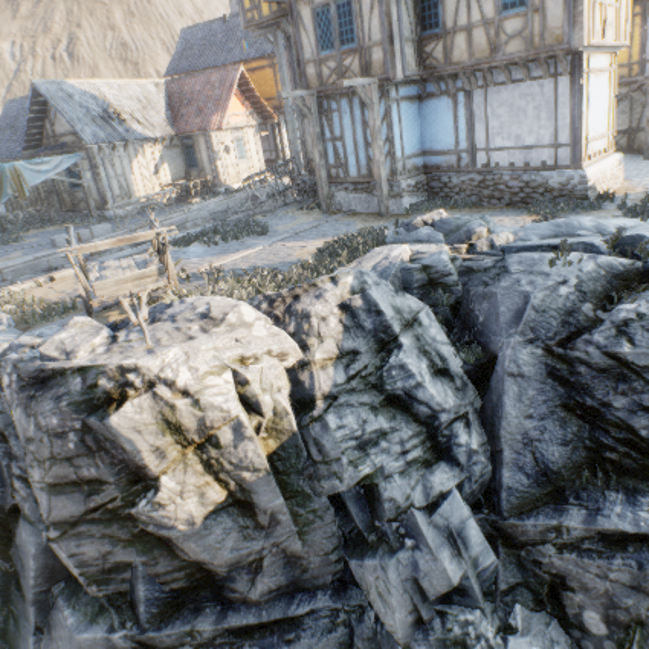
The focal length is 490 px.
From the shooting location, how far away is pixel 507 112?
13126 millimetres

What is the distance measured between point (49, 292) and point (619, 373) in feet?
41.4

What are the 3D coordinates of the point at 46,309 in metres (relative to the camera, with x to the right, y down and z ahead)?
(-5.88, -0.38, 10.65)

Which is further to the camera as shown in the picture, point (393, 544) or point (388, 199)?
point (388, 199)

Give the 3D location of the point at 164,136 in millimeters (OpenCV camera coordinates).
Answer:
(-8157, -9664, 24420)

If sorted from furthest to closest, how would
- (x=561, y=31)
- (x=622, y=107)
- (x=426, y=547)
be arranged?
(x=622, y=107), (x=561, y=31), (x=426, y=547)

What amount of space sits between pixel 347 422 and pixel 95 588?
5.23 meters

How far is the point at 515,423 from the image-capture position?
8.32m

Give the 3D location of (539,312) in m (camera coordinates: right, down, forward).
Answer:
(3.75, -0.24, 8.36)

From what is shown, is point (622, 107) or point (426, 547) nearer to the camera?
point (426, 547)

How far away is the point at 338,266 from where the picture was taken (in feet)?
35.1

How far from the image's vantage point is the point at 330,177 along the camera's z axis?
16773mm

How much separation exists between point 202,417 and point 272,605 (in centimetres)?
351

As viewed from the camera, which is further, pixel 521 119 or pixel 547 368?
pixel 521 119

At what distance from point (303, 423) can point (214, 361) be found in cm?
166

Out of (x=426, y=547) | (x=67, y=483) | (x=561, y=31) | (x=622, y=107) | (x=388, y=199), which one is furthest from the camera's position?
(x=622, y=107)

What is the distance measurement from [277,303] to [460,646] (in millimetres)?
6011

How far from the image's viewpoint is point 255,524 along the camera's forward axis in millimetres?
8004

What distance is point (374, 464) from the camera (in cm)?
768

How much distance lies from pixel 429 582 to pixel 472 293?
16.1 feet

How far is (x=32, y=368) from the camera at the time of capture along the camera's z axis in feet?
25.8

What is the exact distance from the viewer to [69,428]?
25.3 ft

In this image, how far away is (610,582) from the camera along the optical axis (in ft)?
25.6
